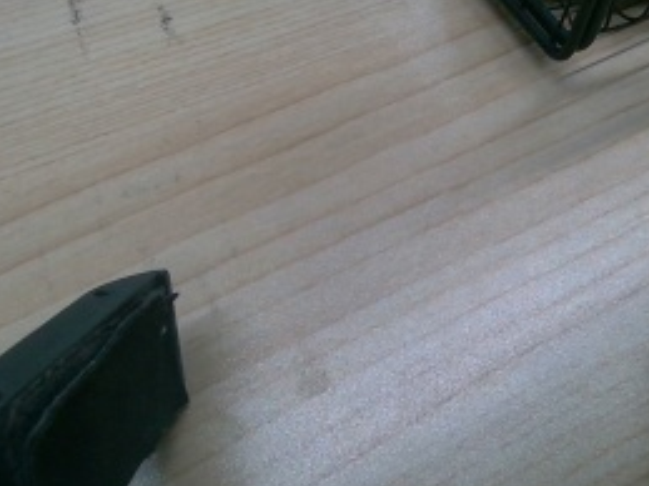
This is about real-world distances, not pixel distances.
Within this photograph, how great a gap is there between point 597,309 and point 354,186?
0.055 m

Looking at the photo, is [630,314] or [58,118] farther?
[58,118]

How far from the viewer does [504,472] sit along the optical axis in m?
0.088

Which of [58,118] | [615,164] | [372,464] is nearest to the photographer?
[372,464]

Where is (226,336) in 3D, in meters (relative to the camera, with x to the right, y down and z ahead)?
(-0.018, 0.018, 0.106)

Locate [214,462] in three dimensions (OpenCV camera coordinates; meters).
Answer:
(-0.019, 0.038, 0.095)

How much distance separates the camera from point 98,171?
127mm

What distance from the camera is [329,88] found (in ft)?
0.432

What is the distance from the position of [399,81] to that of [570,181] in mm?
47

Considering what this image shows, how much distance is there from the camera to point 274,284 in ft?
0.360

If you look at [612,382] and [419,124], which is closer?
[612,382]

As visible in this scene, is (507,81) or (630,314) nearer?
(630,314)

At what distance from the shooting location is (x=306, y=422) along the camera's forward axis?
3.80 inches

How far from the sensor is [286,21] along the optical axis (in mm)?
143

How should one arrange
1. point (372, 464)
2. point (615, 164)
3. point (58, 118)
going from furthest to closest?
point (58, 118) → point (615, 164) → point (372, 464)

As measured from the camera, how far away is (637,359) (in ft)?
0.308

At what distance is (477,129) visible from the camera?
0.399 ft

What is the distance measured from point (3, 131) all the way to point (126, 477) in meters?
0.096

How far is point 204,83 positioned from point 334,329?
0.071 m

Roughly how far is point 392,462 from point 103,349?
2.00 inches

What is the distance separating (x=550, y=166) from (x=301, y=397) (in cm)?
7.2

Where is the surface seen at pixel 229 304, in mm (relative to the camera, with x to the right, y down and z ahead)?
(-18, 12, 109)

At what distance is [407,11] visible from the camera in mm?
141
